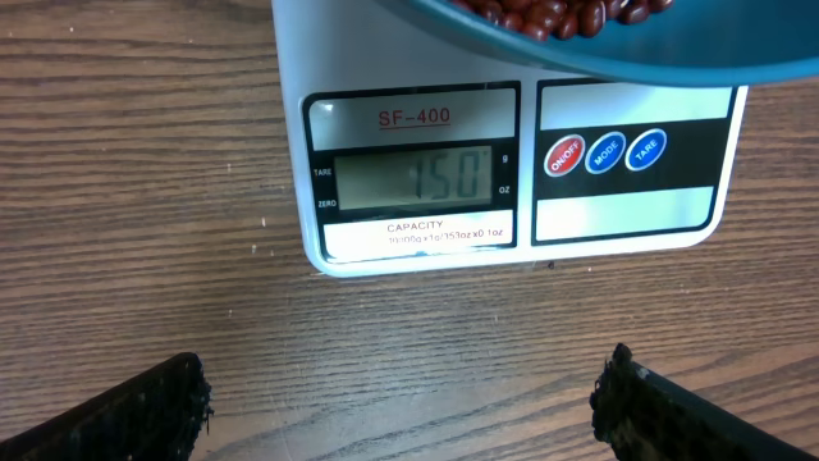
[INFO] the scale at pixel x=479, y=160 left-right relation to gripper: Right
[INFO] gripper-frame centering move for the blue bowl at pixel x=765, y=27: 6.7 cm to the right, 7.2 cm up
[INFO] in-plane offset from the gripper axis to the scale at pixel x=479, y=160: 2.3 cm to the right, 3.3 cm up
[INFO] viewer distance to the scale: 13.8 cm
